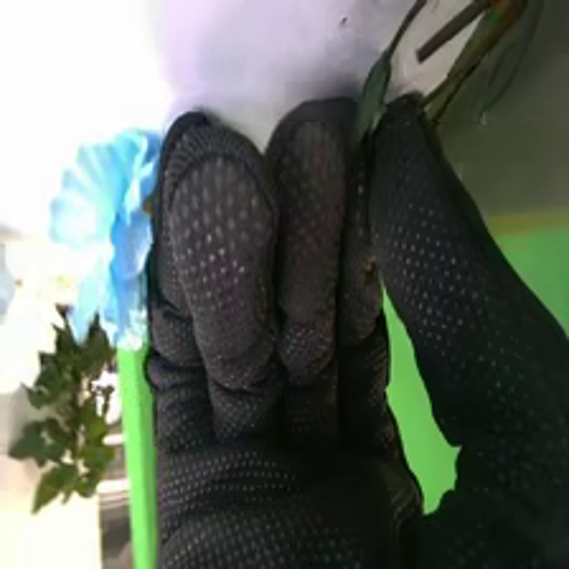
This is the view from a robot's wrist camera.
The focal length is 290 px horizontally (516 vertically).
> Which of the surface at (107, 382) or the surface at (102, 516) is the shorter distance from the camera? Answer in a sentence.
Comparing how far the surface at (107, 382) and the surface at (102, 516) are from the camera, the nearer is the surface at (107, 382).
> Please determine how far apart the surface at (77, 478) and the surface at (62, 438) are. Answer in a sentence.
The straight-line distance between the surface at (77, 478) and the surface at (62, 438) is 25 cm.
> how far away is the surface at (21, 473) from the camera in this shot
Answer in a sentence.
Looking through the camera, the surface at (21, 473) is about 227 cm away.
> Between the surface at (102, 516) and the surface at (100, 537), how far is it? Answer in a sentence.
The distance of the surface at (100, 537) from the surface at (102, 516) is about 13 cm.
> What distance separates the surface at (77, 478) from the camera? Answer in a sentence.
The camera's distance to the surface at (77, 478) comes out to 246 cm.
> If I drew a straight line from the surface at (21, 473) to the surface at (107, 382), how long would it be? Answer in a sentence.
Between the surface at (21, 473) and the surface at (107, 382), the distance is 68 cm.
